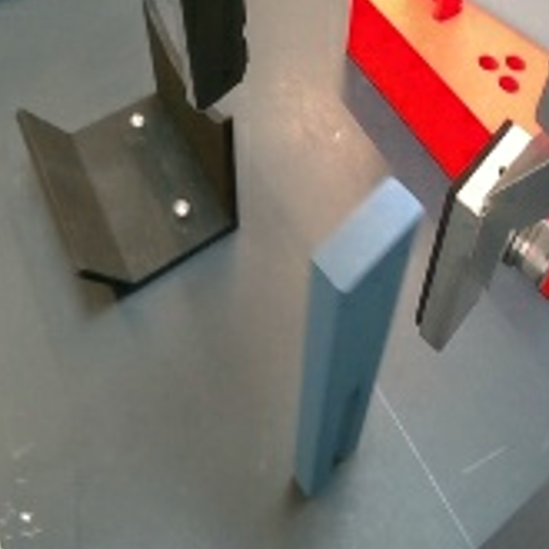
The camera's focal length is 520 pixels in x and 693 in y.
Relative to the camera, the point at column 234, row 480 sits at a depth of 281 mm.
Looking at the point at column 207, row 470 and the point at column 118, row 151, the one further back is the point at column 118, row 151.
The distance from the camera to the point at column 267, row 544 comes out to 267 mm.
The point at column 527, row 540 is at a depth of 249 mm.
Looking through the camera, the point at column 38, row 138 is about 348 mm away.
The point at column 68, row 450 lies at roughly 288 mm from the camera.
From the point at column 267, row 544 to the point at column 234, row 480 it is 31 mm.
